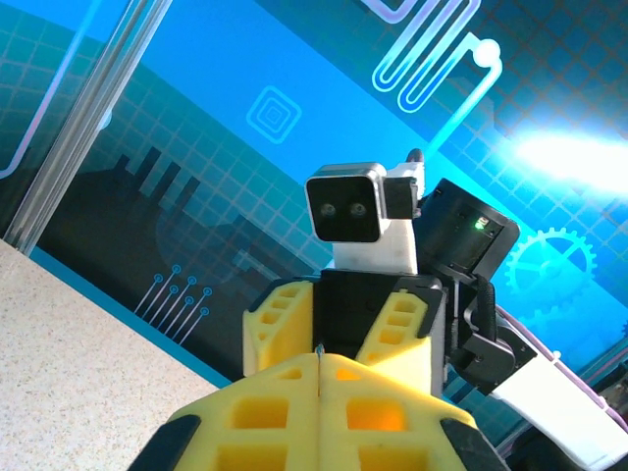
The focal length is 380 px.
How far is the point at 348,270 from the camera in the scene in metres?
0.229

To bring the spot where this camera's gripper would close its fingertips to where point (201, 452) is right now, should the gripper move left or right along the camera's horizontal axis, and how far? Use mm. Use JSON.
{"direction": "left", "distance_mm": 18}

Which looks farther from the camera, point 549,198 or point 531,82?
point 549,198

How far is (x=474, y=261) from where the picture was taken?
0.912ft

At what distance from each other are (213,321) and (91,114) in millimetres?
432

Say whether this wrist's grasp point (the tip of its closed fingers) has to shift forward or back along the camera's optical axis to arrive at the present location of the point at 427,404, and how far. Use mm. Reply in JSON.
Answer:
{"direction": "back", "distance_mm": 26}

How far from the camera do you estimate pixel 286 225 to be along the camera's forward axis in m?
0.693

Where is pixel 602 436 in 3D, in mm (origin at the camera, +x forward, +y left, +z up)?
(354, -270, -188)

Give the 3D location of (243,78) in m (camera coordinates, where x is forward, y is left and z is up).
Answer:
(0.629, 0.116, 0.259)

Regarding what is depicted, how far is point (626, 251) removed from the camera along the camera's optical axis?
25.81 inches

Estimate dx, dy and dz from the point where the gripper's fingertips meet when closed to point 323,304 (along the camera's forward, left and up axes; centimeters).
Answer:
(13.7, -0.4, -0.8)

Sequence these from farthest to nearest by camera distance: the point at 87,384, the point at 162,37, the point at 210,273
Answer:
the point at 210,273, the point at 162,37, the point at 87,384

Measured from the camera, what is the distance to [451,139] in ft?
2.063

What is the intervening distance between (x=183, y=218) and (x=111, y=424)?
1.139 feet

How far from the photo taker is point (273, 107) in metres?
0.638

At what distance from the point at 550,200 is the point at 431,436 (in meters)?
0.705

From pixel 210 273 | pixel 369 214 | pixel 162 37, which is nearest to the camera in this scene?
pixel 369 214

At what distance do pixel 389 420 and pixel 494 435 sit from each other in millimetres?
878

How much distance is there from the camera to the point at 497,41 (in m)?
0.583

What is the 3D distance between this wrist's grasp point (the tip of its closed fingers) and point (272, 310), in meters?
0.102

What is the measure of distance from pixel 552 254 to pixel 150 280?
2.452ft

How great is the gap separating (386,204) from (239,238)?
0.530m

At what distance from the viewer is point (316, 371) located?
8.0 centimetres

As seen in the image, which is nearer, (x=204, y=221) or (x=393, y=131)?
(x=393, y=131)

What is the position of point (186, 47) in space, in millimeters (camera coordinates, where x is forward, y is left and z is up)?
(623, 209, 308)

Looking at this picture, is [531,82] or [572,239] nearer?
[531,82]

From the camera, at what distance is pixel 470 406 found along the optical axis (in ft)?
2.522
